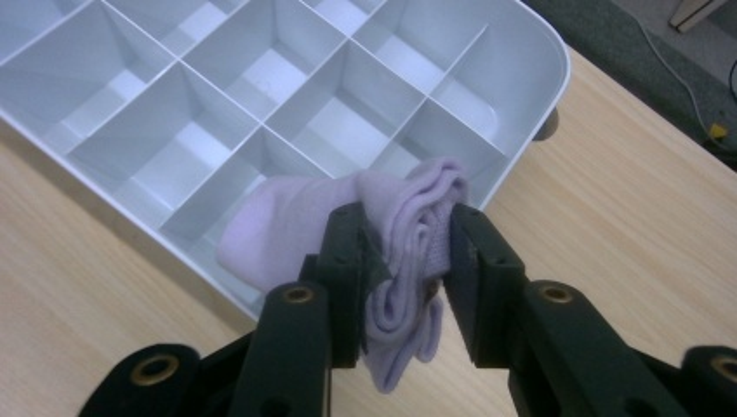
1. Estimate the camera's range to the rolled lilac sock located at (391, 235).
0.092 meters
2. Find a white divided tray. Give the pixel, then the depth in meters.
(537, 96), 0.247 meters
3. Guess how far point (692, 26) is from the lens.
1.061 meters
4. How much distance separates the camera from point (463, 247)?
0.087 meters
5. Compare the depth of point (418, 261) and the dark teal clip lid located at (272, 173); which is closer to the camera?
Can't see any dark teal clip lid
